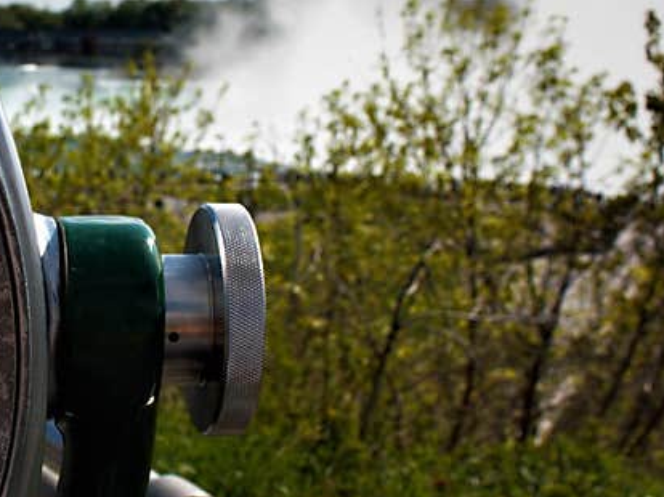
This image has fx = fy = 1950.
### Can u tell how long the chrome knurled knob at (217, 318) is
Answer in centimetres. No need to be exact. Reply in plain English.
That's around 7 cm.

